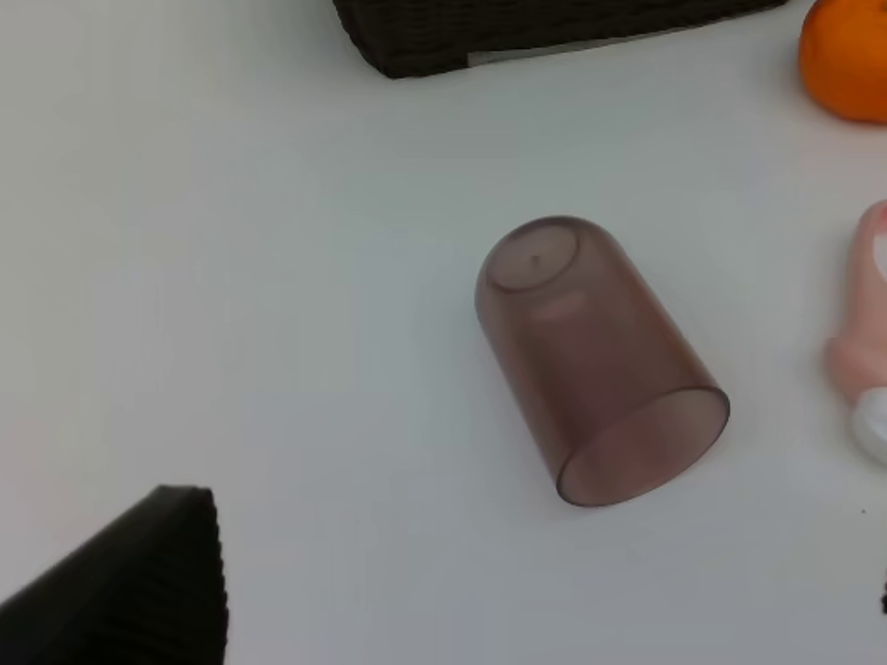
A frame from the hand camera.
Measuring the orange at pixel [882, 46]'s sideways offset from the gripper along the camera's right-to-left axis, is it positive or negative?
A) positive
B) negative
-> B)
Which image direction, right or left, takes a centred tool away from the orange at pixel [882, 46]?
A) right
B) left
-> B)
